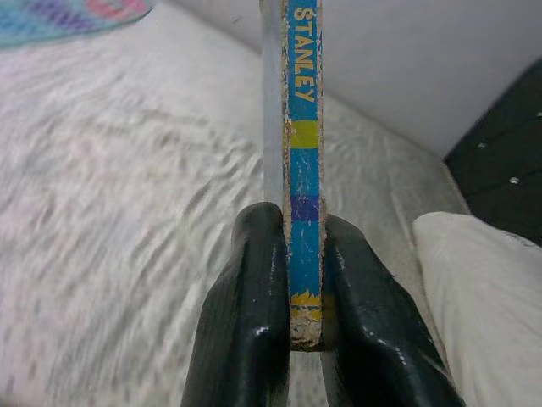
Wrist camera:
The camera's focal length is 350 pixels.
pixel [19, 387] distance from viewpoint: 29 cm
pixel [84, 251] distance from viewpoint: 40 cm
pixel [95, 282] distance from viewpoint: 38 cm
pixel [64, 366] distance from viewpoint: 31 cm
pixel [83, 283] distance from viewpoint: 37 cm
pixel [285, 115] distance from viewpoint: 8 cm
